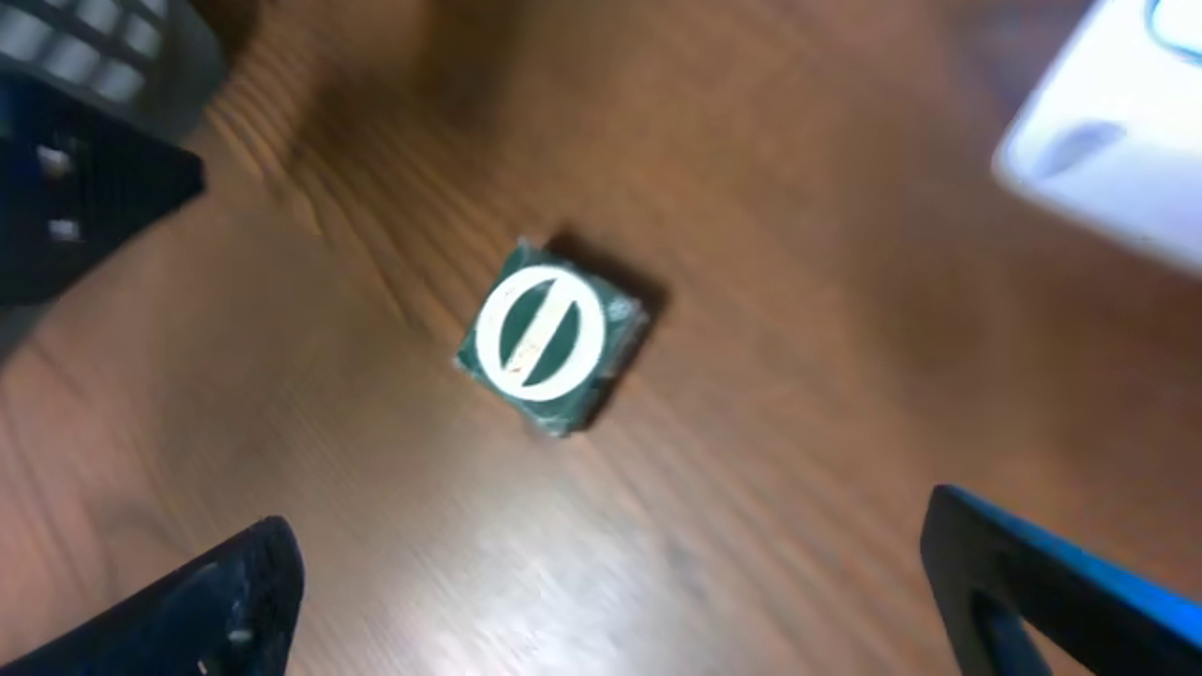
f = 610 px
How wide is the packet from the gripper's point of view?
[A] 66 millimeters
[B] 137 millimeters
Answer: [A]
For this image, determine the depth of the packet.
[A] 123 millimeters
[B] 253 millimeters
Answer: [B]
